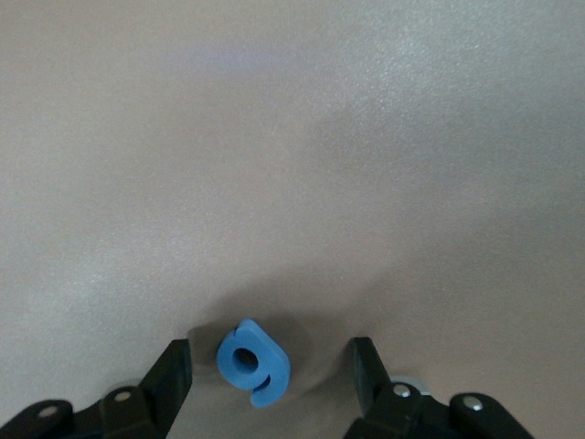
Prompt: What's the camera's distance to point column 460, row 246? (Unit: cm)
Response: 14.3 cm.

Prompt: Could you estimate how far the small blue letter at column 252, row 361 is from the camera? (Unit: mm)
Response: 153 mm.

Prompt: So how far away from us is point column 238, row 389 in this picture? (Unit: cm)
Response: 15.7 cm.

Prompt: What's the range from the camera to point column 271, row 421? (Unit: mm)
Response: 157 mm.

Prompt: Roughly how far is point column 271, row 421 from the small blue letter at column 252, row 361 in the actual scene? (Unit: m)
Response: 0.029 m.

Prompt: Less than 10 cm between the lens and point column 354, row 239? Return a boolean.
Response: False

